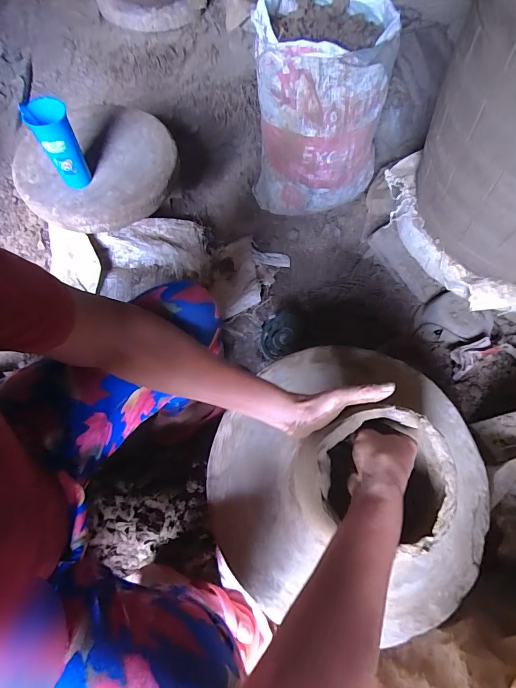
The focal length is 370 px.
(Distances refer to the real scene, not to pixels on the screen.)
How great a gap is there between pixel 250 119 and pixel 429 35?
549 mm

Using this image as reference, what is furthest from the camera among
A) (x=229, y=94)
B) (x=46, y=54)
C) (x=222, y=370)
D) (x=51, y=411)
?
(x=46, y=54)

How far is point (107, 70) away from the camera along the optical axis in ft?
4.123

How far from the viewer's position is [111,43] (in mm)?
1293

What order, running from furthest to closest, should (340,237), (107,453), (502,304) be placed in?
(340,237), (502,304), (107,453)

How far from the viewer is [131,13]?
3.696 feet

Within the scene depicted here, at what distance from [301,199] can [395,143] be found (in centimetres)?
38.7

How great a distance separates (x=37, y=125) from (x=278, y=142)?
478 millimetres

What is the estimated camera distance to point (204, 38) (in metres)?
1.237

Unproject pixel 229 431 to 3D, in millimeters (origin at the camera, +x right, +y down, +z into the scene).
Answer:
(-38, 116, 494)

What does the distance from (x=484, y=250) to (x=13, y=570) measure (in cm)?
68.1

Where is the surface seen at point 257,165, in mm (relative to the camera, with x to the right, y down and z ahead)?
(-1, -531, 1110)

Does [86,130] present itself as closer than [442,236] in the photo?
No

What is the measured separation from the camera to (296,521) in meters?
0.458

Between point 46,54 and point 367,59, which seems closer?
point 367,59

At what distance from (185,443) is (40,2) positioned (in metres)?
1.756

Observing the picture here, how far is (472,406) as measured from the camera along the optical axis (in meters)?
0.687

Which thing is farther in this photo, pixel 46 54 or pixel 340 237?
pixel 46 54

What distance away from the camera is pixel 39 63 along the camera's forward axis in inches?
51.06

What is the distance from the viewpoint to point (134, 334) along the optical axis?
36.5 centimetres

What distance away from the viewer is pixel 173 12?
1.178 metres

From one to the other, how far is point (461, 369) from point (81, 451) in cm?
63.6

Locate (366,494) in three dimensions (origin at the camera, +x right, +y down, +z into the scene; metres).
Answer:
(0.090, 0.126, 0.310)
